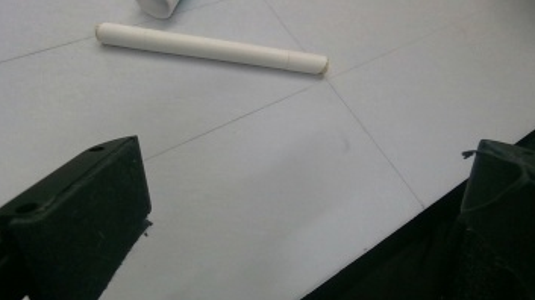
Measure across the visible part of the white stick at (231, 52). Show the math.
Physical size ≈ 14.6 cm
Endpoints: (95, 31), (327, 67)
Size in pixels = √((327 - 95)² + (67 - 31)²) = 235 px
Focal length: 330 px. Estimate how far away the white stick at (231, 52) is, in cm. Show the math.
Depth = focal length · physical size / size in pixels = 330 · 14.6 / 235 = 20.5 cm
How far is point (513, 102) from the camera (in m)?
0.257
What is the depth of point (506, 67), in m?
0.272
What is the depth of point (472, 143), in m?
0.232
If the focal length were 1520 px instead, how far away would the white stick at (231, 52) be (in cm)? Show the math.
Depth = focal length · physical size / size in pixels = 1520 · 14.6 / 235 = 94.4 cm
